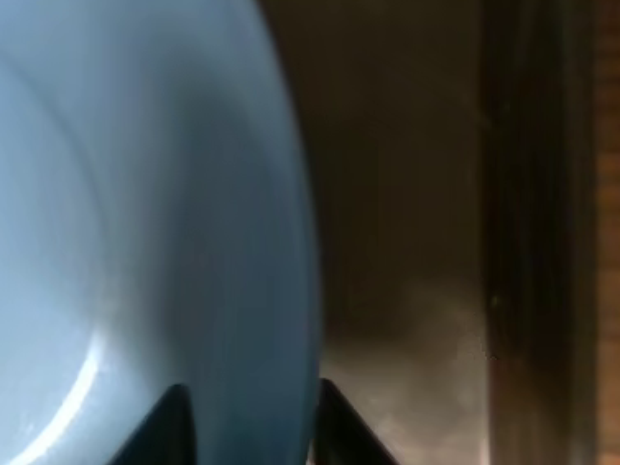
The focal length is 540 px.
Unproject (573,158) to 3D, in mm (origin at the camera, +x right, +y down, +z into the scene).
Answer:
(53, -15, 117)

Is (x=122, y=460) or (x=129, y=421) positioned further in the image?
(x=129, y=421)

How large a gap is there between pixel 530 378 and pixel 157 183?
0.089m

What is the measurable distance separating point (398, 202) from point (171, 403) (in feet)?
0.206

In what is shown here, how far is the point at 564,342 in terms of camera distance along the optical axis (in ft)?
0.390

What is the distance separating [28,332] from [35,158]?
3.8cm

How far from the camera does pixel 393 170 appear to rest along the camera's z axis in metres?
0.116

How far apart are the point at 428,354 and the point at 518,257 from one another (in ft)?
0.091

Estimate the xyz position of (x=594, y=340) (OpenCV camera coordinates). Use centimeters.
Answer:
(5.9, 2.3, 11.9)

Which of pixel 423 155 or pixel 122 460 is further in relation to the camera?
pixel 423 155

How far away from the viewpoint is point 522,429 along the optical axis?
12.0cm

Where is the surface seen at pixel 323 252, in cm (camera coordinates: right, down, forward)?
(0.2, 0.4, 11.7)

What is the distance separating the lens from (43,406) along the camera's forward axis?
110 millimetres

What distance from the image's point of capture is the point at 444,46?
115mm

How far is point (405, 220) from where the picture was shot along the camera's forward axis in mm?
117

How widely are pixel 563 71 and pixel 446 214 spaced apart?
3.7 centimetres

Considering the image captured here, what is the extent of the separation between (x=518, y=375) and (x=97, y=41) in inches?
4.42

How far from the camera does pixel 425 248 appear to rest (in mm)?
118

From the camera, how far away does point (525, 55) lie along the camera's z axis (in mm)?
115

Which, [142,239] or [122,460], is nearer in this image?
[122,460]

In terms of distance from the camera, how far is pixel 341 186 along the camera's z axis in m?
0.116
